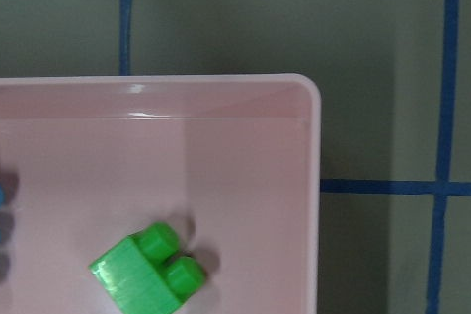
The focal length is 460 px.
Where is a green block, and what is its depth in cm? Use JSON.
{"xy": [148, 286], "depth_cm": 32.4}
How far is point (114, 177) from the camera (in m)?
0.350
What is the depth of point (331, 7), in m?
0.333
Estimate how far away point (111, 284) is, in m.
0.326
